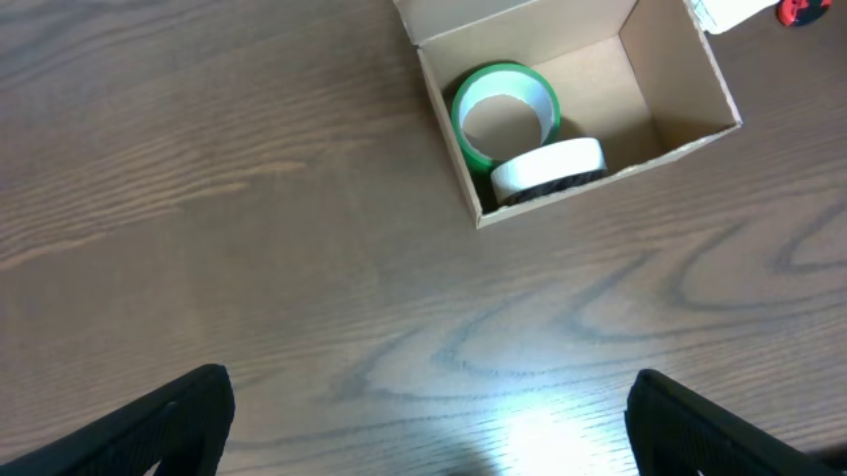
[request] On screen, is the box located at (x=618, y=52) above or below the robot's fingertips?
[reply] Above.
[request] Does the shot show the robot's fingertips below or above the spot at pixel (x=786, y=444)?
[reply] Above.
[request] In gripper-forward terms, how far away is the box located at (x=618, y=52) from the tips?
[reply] 36.6 centimeters.
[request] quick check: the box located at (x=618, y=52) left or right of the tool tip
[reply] Right.
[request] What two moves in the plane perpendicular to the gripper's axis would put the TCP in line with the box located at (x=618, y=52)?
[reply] 18.0 centimeters right, 5.3 centimeters up.
